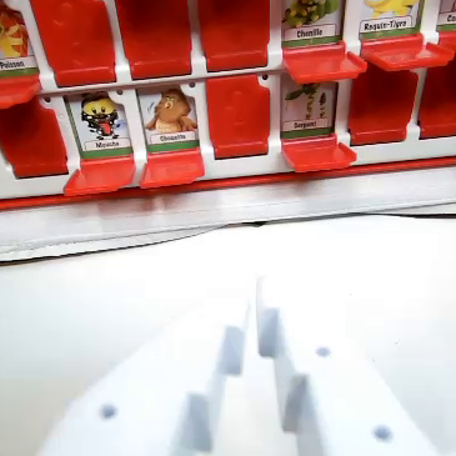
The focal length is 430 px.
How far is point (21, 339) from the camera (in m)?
0.225
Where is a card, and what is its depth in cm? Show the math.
Location: (168, 109)
Edges: (165, 88), (173, 150)
Span in pixels = sqrt((173 - 165)^2 + (150 - 88)^2) = 63 px
Physical span: about 2.9 cm
Depth = focal length * physical span / span in pixels = 430 * 2.9 / 63 = 19.8 cm
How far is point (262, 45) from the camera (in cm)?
17.8
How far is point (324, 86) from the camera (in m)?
0.192
